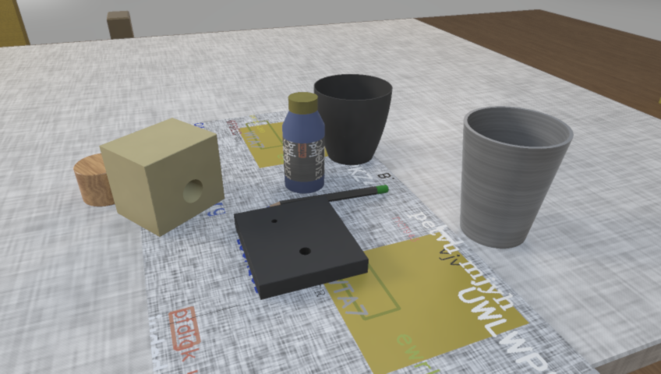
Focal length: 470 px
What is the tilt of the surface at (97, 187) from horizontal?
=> 90 deg.
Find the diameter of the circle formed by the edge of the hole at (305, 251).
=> 1.0 centimetres.
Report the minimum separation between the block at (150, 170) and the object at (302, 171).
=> 6.7 centimetres.
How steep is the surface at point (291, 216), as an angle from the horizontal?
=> 0 deg.
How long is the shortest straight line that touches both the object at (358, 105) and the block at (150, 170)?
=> 12.8 centimetres.
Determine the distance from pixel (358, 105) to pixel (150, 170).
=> 22.4 centimetres.
